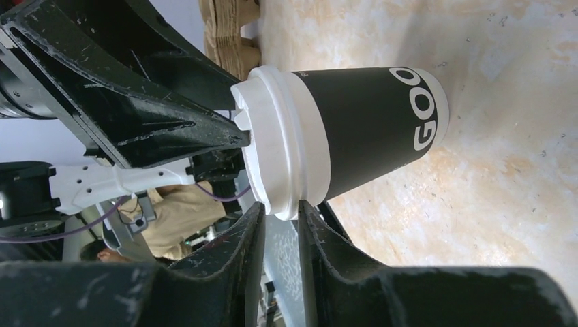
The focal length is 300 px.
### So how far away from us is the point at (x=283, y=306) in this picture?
I'd say 777 mm.

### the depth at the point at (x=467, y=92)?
The camera is 168 mm from the point at (x=467, y=92).

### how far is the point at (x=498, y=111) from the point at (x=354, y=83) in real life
About 78 mm, straight-line.

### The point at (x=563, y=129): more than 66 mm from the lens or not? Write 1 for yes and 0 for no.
1

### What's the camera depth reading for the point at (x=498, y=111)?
155 mm or so.

